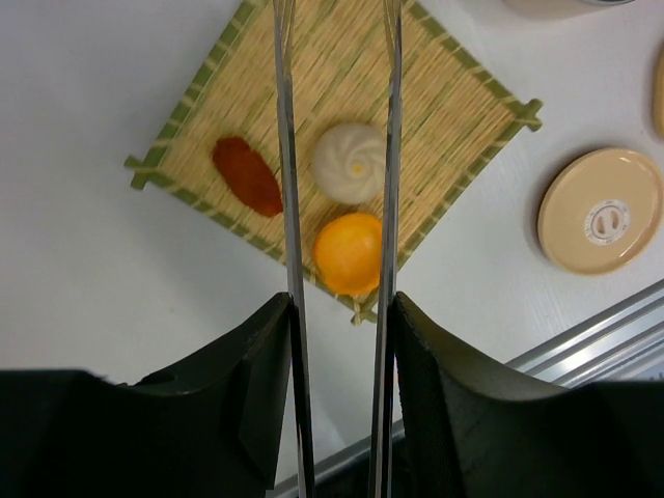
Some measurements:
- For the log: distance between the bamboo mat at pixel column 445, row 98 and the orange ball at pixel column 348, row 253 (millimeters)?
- 139 mm
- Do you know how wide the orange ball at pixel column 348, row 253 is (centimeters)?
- 5.3 cm
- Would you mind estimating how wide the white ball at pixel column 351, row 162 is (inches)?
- 2.1 in
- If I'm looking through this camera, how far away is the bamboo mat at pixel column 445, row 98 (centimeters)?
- 30.5 cm
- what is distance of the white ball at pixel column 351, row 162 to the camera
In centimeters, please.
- 28.0 cm
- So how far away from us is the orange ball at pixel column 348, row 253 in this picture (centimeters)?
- 30.8 cm
